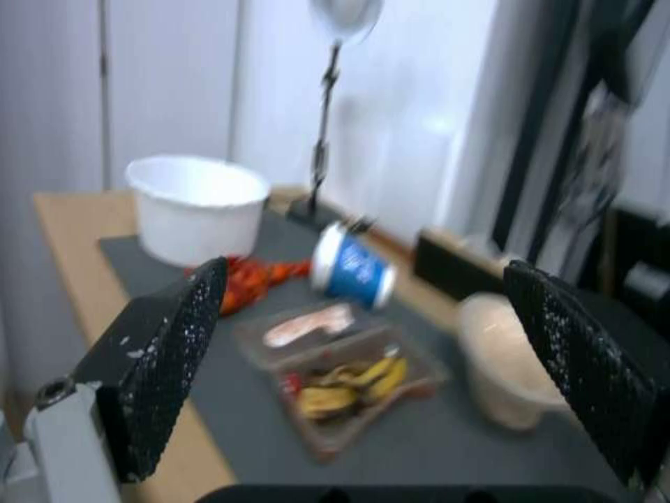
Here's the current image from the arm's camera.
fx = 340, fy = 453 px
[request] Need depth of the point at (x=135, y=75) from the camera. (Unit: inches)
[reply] 39.9 in, roughly.
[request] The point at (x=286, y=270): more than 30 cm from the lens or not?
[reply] Yep.
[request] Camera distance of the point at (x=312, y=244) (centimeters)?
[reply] The point at (x=312, y=244) sits about 71.5 cm away.
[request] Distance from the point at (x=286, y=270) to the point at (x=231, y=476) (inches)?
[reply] My estimate is 12.0 in.
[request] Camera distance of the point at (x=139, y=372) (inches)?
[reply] The camera is 2.8 in from the point at (x=139, y=372).
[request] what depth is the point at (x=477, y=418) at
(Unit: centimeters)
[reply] Around 42.0 cm.
